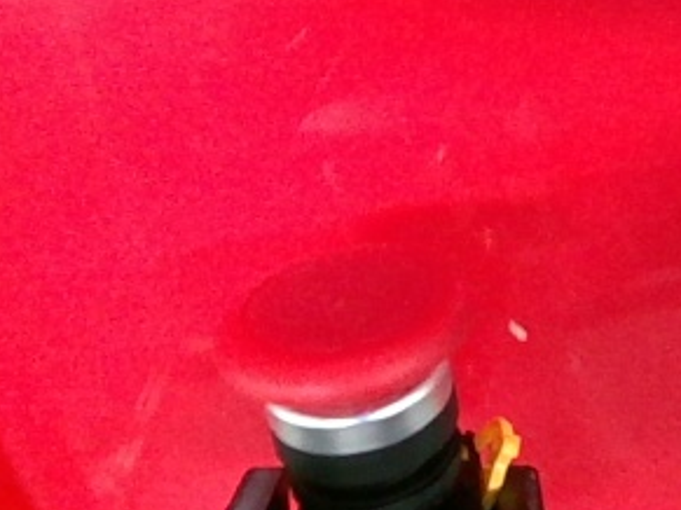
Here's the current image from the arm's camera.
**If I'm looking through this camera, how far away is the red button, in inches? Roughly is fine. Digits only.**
5

